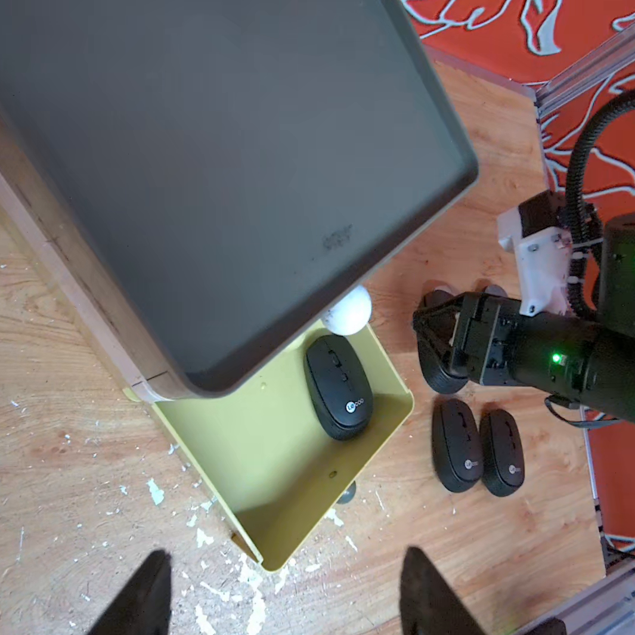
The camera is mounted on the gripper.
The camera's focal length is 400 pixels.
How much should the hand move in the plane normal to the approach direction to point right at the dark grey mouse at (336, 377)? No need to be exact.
5 centimeters to the right, then 12 centimeters down
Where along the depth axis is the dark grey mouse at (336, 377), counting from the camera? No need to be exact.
roughly 40 centimeters
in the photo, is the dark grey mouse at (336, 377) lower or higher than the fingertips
higher
